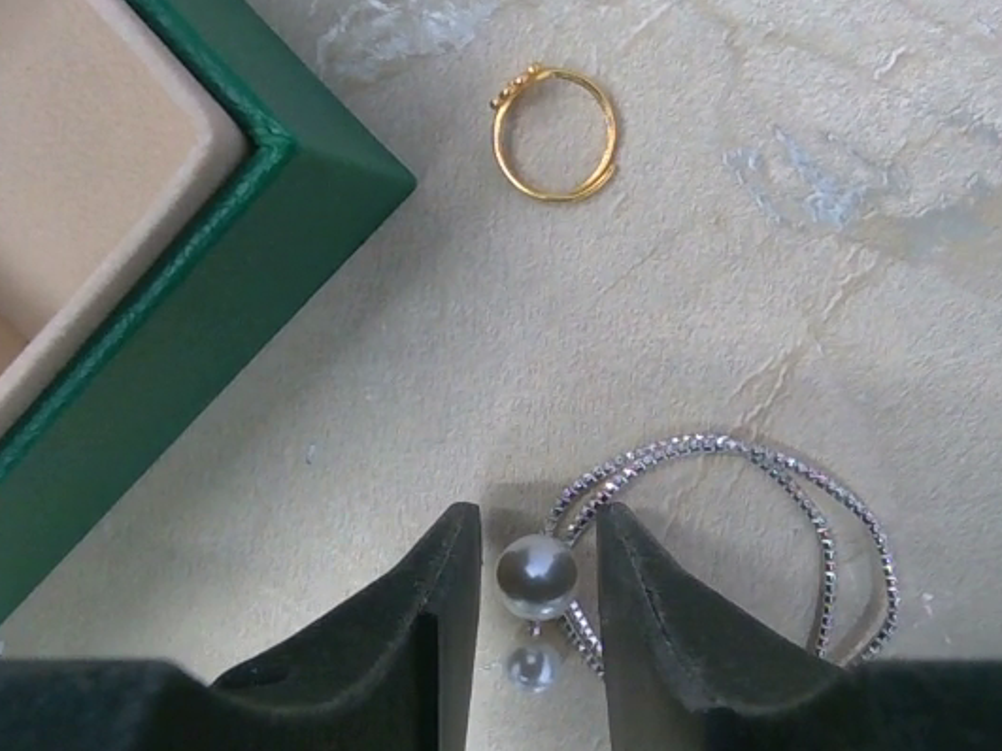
Should the box @ (82,178) go left or right if it is to be horizontally centred in this photo? Right
Is the grey pearl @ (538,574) to the right of the box @ (82,178) or to the left of it, in the image? Right
Vertically in the image, from the box @ (82,178) to the grey pearl: up or down? Down
With the gripper fingers opening to 4cm, is the grey pearl narrow enough to fit between them? True or false? True
